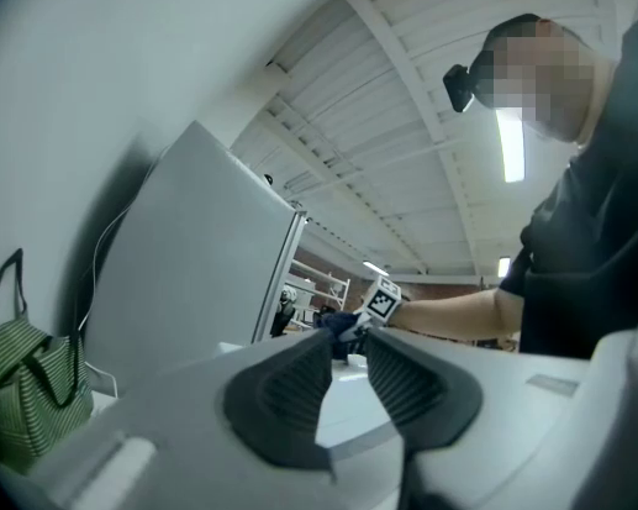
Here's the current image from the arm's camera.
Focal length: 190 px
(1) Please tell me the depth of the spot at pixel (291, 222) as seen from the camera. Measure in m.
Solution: 0.8 meters
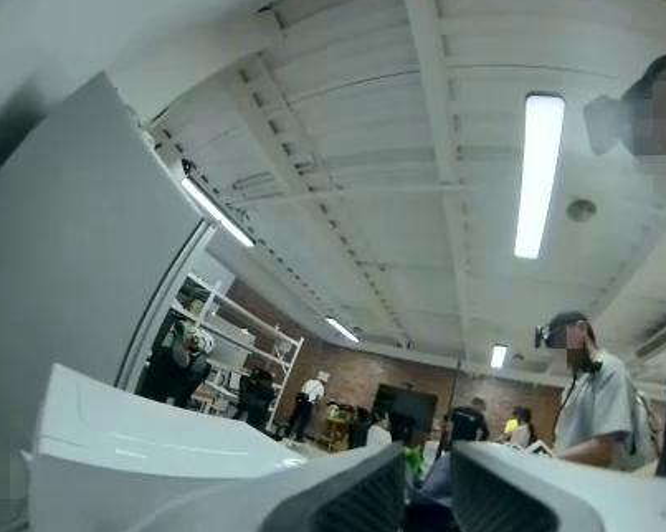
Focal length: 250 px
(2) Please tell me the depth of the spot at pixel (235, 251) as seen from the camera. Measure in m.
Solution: 4.0 meters
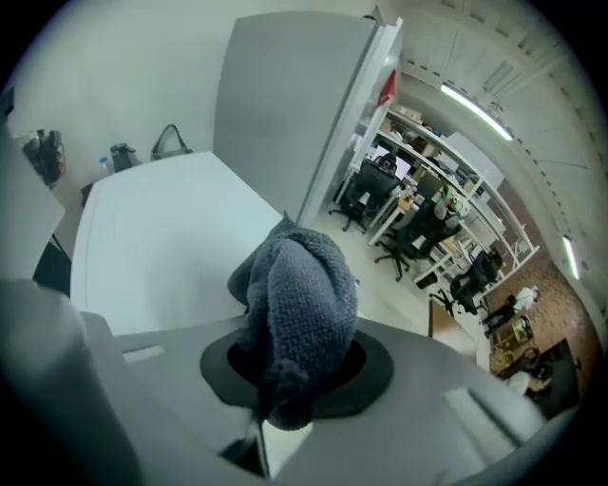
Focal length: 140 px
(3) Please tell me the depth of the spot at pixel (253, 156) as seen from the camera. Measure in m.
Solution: 0.5 meters
